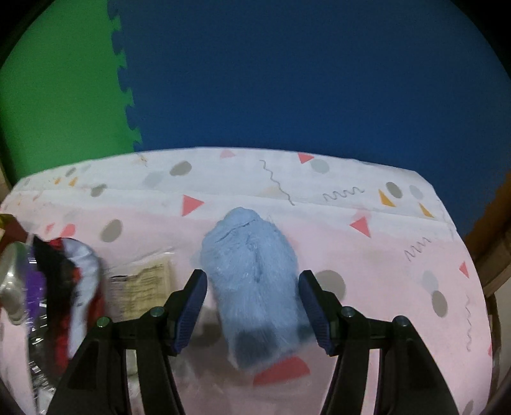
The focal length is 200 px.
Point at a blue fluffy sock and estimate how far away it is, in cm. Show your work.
Location: (249, 262)
Edge pixels: (216, 299), (298, 273)
Span in the image = √((298 − 216)² + (299 − 273)²) = 86 px
True span ≈ 5.8 cm
Depth = focal length × true span / span in the image = 200 × 5.8 / 86 = 13.5 cm
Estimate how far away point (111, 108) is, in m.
0.239
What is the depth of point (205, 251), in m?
0.140
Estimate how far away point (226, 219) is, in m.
0.150
